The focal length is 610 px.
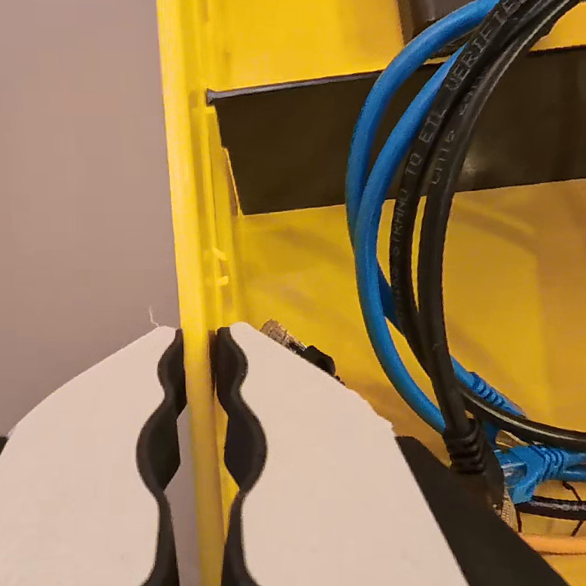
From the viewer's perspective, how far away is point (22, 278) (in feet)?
0.75

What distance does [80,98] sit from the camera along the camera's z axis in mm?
253

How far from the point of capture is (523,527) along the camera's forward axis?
195 millimetres

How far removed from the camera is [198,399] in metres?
0.12

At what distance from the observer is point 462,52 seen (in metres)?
0.16

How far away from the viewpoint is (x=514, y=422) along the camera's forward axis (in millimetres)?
176

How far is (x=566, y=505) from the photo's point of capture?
0.584 ft

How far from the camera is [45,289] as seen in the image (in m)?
0.23
